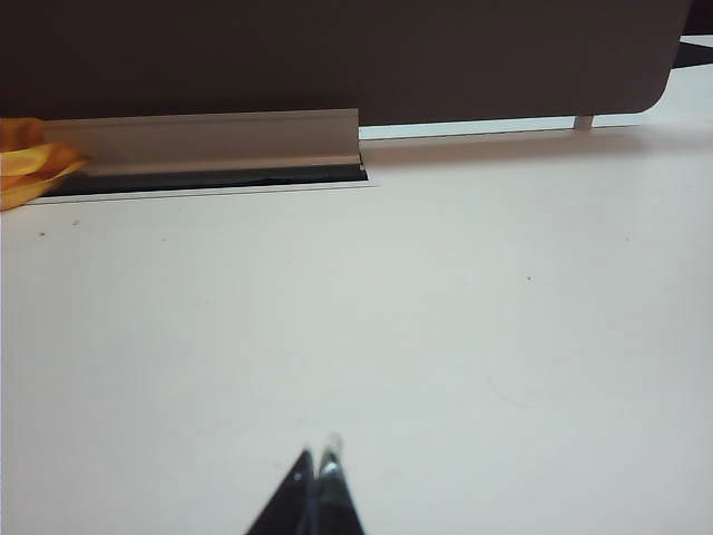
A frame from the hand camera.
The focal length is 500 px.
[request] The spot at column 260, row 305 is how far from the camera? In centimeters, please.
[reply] 36.9
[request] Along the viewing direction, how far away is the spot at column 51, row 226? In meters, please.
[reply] 0.478
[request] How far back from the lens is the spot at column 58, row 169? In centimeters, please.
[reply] 56.1
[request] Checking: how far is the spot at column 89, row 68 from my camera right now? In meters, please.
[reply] 0.566
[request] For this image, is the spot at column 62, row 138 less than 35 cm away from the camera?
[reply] nope
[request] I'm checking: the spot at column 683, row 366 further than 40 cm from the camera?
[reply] nope
